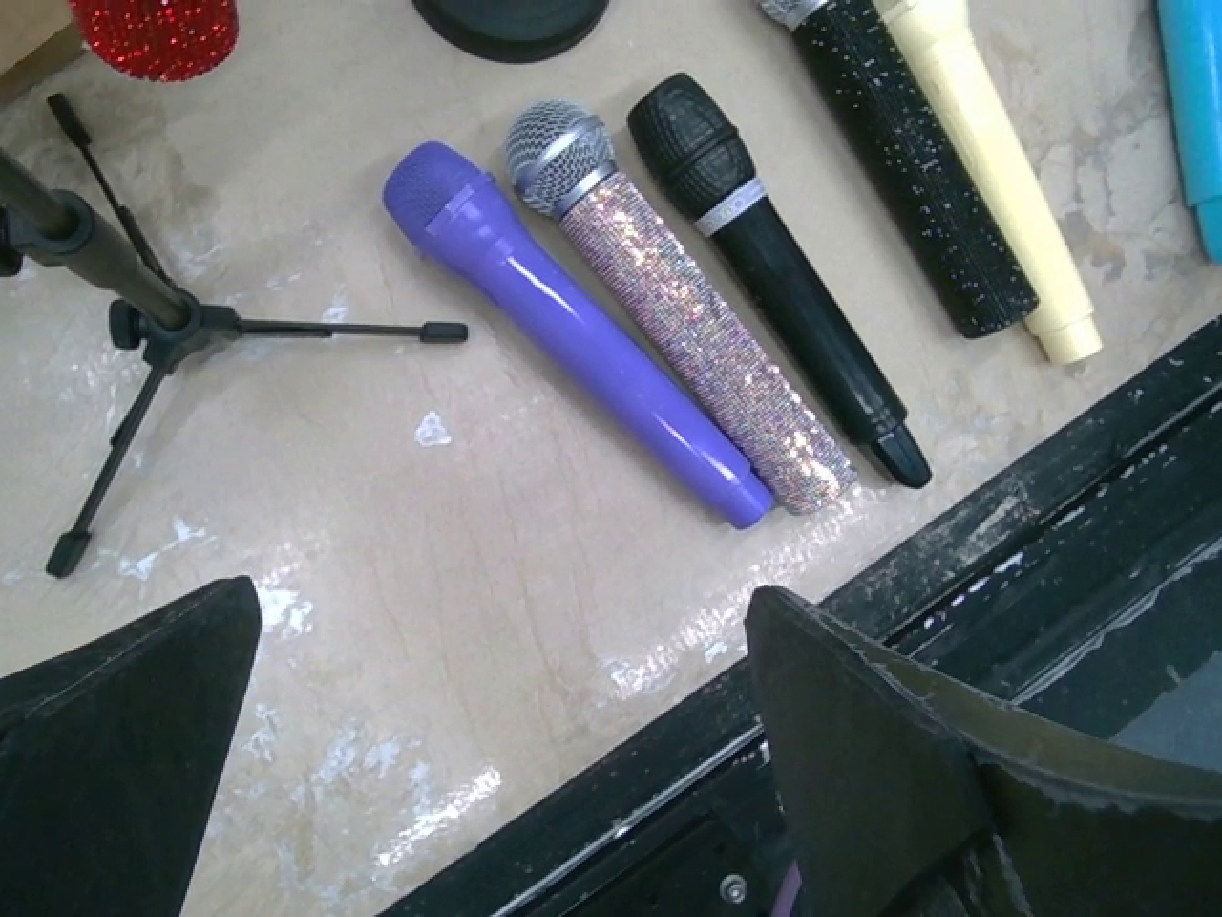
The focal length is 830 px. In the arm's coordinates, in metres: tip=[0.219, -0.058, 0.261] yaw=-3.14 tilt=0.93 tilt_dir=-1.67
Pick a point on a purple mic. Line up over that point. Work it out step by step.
Purple mic: at (449, 209)
Spot straight below the gripper: (453, 557)
Error right in the picture ≈ -0.007 m
Error up in the picture ≈ 0.152 m
Picture right, in the arm's axes = (cos(yaw), sin(yaw)) = (cos(-3.14), sin(-3.14)) = (-1.000, -0.002)
Picture up, in the arm's axes = (-sin(yaw), cos(yaw)) = (0.002, -1.000)
Move = error right · picture right + error up · picture up = -0.007 · (-1.000, -0.002) + 0.152 · (0.002, -1.000) = (0.007, -0.152) m
Goal = tip + move = (0.219, -0.058) + (0.007, -0.152) = (0.226, -0.210) m
Length of the move = √(0.007² + (-0.152)²) = 0.152 m
Lined up to begin with (within 0.02 m)? 0.152 ≥ 0.02, so no
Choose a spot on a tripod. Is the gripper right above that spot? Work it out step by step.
Tripod: at (39, 224)
Spot straight below the gripper: (453, 557)
Error right in the picture ≈ -0.118 m
Error up in the picture ≈ 0.093 m
Picture right, in the arm's axes = (cos(yaw), sin(yaw)) = (cos(-3.14), sin(-3.14)) = (-1.000, -0.002)
Picture up, in the arm's axes = (-sin(yaw), cos(yaw)) = (0.002, -1.000)
Move = error right · picture right + error up · picture up = -0.118 · (-1.000, -0.002) + 0.093 · (0.002, -1.000) = (0.118, -0.093) m
Goal = tip + move = (0.219, -0.058) + (0.118, -0.093) = (0.337, -0.151) m
Length of the move = √(0.118² + (-0.093)²) = 0.150 m
Lined up (within 0.02 m)? 0.150 ≥ 0.02, so no
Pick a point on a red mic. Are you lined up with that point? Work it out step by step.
Red mic: at (163, 39)
Spot straight below the gripper: (453, 557)
Error right in the picture ≈ -0.079 m
Error up in the picture ≈ 0.130 m
Picture right, in the arm's axes = (cos(yaw), sin(yaw)) = (cos(-3.14), sin(-3.14)) = (-1.000, -0.002)
Picture up, in the arm's axes = (-sin(yaw), cos(yaw)) = (0.002, -1.000)
Move = error right · picture right + error up · picture up = -0.079 · (-1.000, -0.002) + 0.130 · (0.002, -1.000) = (0.079, -0.130) m
Goal = tip + move = (0.219, -0.058) + (0.079, -0.130) = (0.298, -0.188) m
Length of the move = √(0.079² + (-0.130)²) = 0.152 m
Lined up (within 0.02 m)? 0.152 ≥ 0.02, so no
